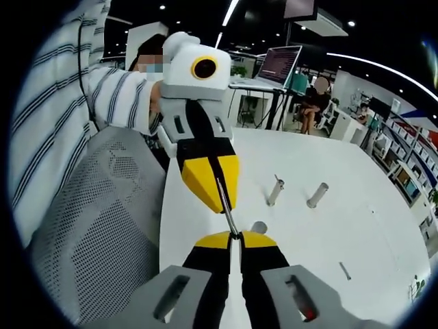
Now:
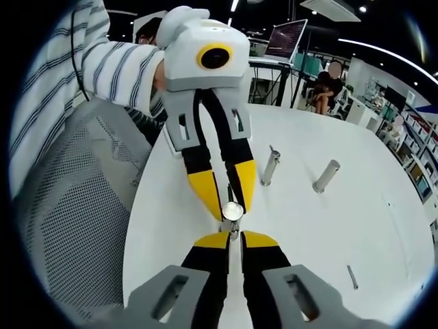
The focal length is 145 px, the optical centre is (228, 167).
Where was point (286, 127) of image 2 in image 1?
[281, 151]
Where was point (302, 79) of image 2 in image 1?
[290, 96]
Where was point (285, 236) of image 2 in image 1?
[289, 244]
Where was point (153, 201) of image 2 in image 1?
[178, 225]
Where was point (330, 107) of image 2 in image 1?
[317, 122]
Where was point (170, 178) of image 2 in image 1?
[189, 203]
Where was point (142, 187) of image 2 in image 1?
[164, 212]
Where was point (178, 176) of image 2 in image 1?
[196, 201]
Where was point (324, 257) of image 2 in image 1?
[320, 257]
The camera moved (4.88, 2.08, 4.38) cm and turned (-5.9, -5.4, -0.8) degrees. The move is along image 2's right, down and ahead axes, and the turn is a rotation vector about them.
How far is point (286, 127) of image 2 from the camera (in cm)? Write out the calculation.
Match in image 1: (281, 151)
Lens distortion: too large to triangulate
Estimated depth: about 38.9 cm
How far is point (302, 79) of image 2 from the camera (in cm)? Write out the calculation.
Match in image 1: (290, 96)
Lens distortion: too large to triangulate
Estimated depth: about 155.0 cm
